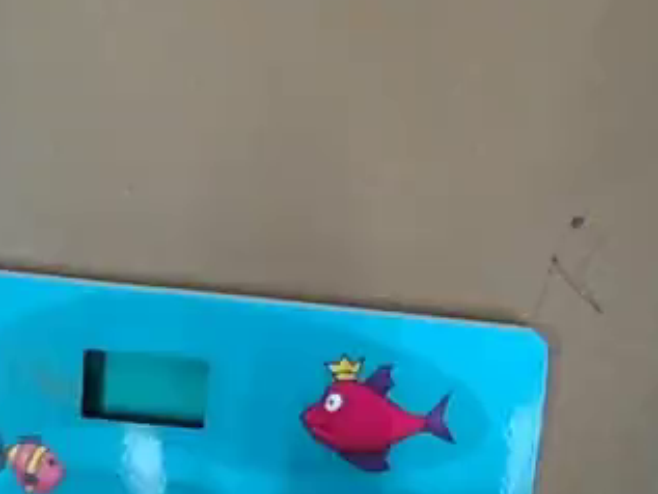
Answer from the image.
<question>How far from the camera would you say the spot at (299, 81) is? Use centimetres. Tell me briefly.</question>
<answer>Approximately 17.4 cm.</answer>
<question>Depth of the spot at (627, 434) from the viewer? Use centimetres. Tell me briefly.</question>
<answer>I'd say 17.3 cm.</answer>
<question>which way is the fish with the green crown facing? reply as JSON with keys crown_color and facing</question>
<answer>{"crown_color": "yellow, not green", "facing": "left"}</answer>
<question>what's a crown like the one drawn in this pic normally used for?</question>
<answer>worn on the head to show royalty</answer>
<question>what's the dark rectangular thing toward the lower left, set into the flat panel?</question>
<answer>a display window</answer>
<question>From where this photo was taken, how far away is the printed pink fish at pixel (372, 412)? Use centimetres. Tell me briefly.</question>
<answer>Its depth is about 17.4 cm.</answer>
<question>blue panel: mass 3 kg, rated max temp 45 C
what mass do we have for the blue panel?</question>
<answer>3 kg</answer>
